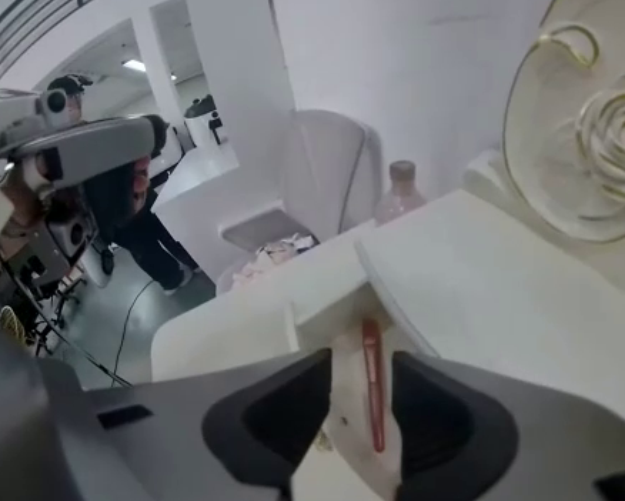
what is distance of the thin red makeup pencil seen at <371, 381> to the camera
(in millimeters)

Approximately 146 millimeters

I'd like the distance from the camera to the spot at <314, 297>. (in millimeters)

Approximately 251 millimeters

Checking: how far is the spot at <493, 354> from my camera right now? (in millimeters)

Approximately 77 millimeters

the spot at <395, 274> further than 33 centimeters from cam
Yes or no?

No

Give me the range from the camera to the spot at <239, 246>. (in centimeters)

Approximately 88.5 centimeters

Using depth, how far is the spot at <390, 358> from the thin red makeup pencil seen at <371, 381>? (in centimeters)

Approximately 2.7 centimeters

